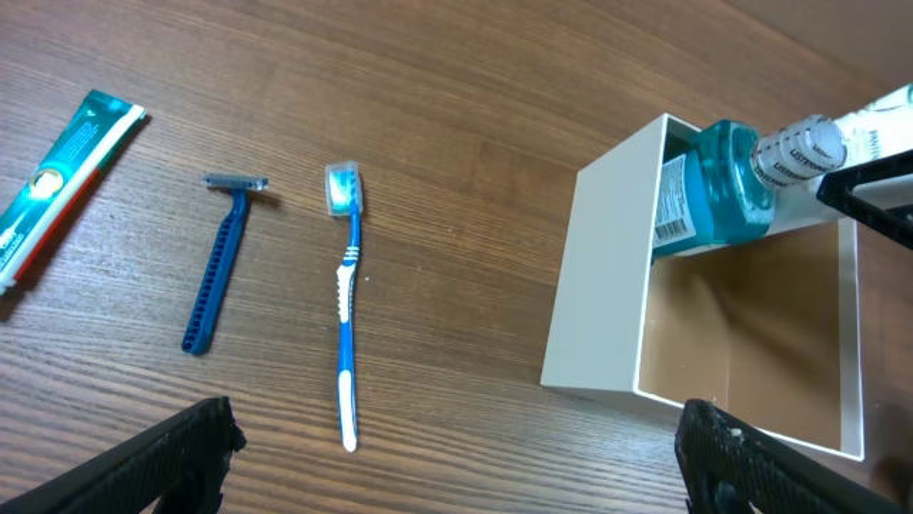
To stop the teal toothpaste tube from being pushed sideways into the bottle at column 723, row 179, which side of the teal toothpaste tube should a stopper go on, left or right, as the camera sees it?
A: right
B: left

A

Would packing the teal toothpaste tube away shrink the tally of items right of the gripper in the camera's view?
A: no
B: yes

A

